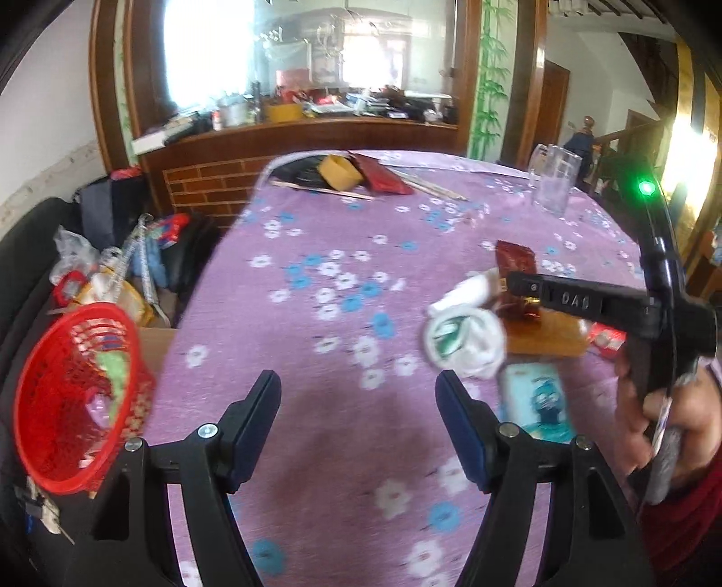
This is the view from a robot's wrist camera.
Prompt: The orange flat packet at 546,337 — depth in metres? Format: JSON
Response: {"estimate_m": 0.207}

Prompt: The white crumpled bag at 465,339 or the wooden counter at 316,136: which one is nearer the camera? Format: JSON
Response: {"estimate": "white crumpled bag"}

Prompt: Measure how far the white crumpled bag at 465,339 and the wooden counter at 316,136 are from each other. [metres] Format: JSON
Response: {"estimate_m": 0.773}

Prompt: So how far away from us is the surface at 233,135 in this picture in metres? Format: JSON
Response: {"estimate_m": 0.707}

